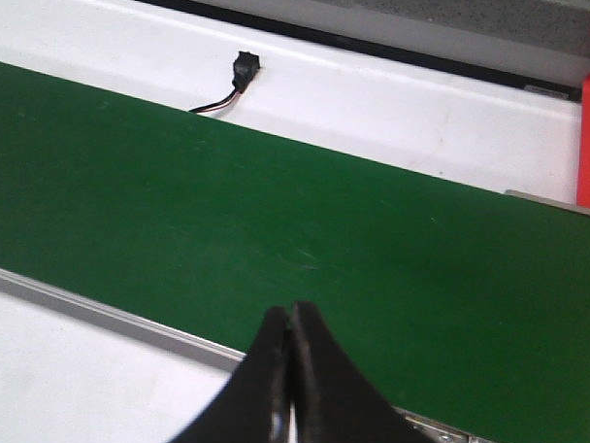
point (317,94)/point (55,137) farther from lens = point (317,94)
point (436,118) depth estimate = 42.0 cm
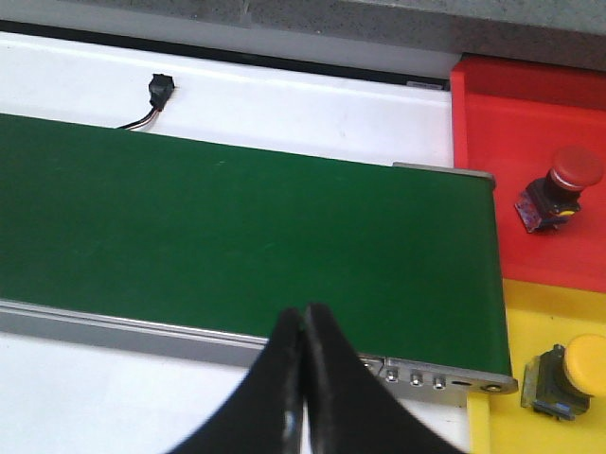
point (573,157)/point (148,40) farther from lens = point (148,40)
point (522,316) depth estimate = 35.9 cm
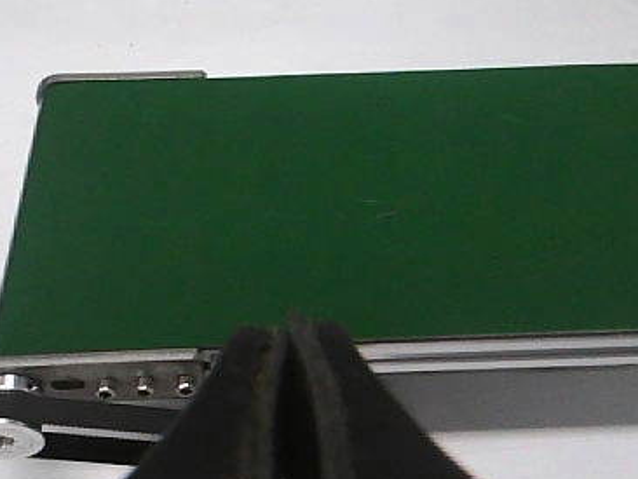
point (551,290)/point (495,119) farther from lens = point (495,119)
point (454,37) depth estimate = 54.1 cm
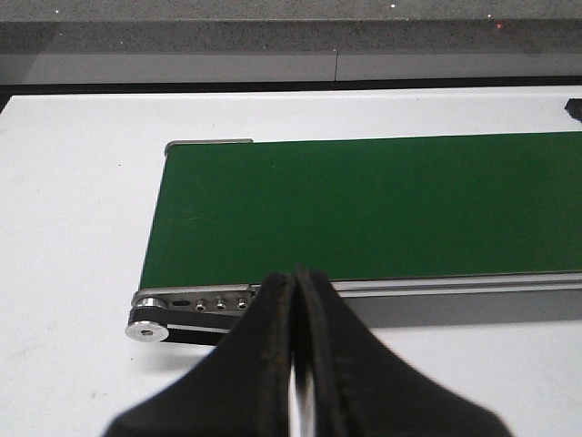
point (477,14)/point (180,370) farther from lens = point (477,14)
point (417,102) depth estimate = 56.9 cm
